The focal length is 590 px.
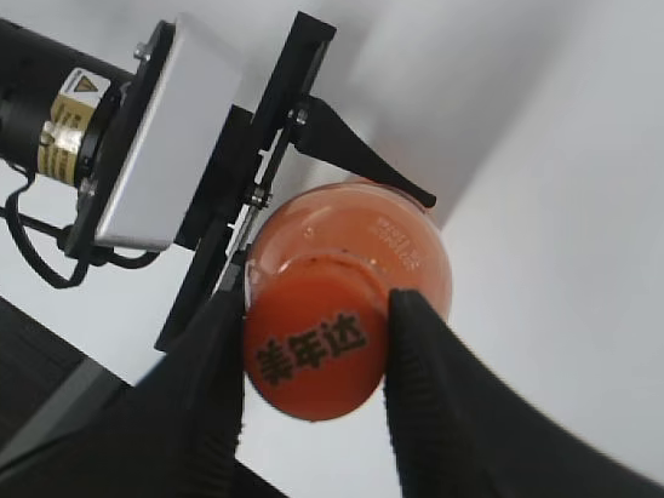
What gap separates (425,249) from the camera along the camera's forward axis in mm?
163

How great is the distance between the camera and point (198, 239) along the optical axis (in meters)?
0.252

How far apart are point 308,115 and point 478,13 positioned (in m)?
0.137

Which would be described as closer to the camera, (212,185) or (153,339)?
(212,185)

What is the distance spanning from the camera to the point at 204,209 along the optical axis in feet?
0.784

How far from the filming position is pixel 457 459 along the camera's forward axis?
70 mm

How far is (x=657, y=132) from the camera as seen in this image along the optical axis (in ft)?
1.045

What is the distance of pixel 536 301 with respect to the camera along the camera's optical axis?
343 mm

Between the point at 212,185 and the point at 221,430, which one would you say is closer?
the point at 221,430

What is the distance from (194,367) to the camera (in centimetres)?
8.9

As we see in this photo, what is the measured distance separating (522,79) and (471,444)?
0.962 ft

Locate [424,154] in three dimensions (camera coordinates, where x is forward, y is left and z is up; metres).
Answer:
(0.341, -0.053, 0.055)

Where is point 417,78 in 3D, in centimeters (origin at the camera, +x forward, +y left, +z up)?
(33.5, -4.9, 9.8)

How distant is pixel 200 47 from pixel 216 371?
4.60 inches

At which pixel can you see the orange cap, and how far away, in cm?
(316,353), 11.6 cm

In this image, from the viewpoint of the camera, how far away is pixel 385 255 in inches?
5.90

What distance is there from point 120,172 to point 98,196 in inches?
0.42
